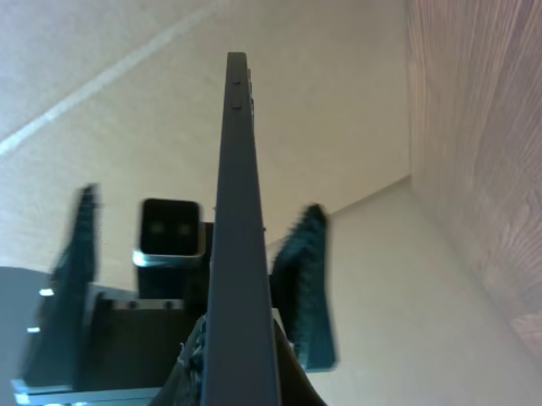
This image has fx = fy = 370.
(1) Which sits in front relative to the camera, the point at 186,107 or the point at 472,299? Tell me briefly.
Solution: Pretty sure it's the point at 186,107.
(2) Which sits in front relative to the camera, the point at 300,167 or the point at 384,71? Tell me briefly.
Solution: Pretty sure it's the point at 384,71.
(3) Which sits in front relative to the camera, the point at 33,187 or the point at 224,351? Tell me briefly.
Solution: Pretty sure it's the point at 224,351.
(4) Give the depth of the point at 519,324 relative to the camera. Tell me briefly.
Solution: The depth is 73.3 cm.
